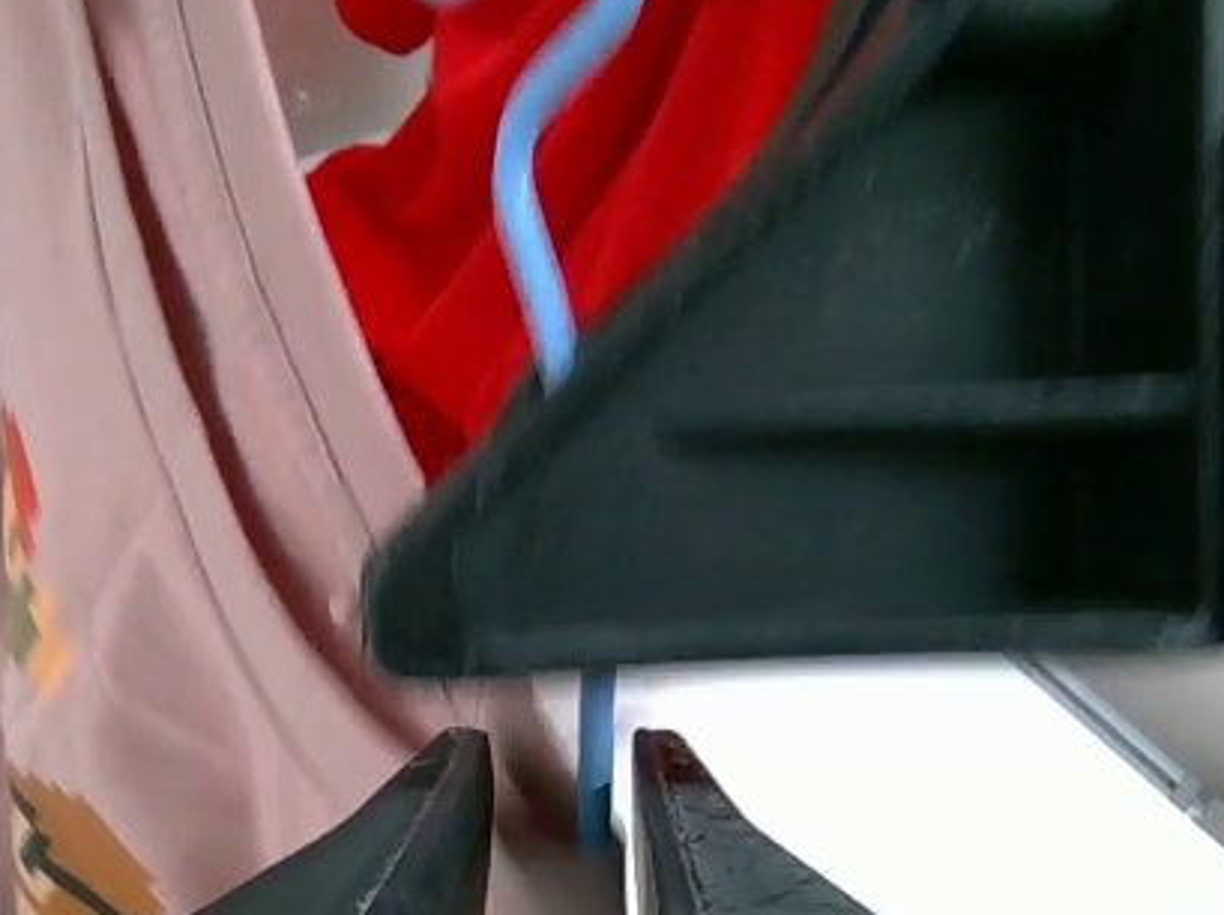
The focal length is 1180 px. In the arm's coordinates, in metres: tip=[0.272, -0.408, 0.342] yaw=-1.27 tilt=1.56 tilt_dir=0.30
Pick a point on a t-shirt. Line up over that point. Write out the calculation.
T-shirt: pixel (641, 153)
Where the gripper would land: (555, 748)
Error right in the picture ≈ 0.037 m
Error up in the picture ≈ 0.265 m
Picture right, in the arm's axes = (cos(yaw), sin(yaw)) = (cos(-1.27), sin(-1.27)) = (0.296, -0.955)
Picture up, in the arm's axes = (-sin(yaw), cos(yaw)) = (0.955, 0.296)
Move = error right × picture right + error up × picture up = 0.037 × (0.296, -0.955) + 0.265 × (0.955, 0.296) = (0.264, 0.043) m
New position = tip + move = (0.272, -0.408) + (0.264, 0.043) = (0.536, -0.365) m
Distance to move = √(0.264² + 0.043²) = 0.267 m
Lined up already (within 0.02 m)? 0.267 ≥ 0.02, so no
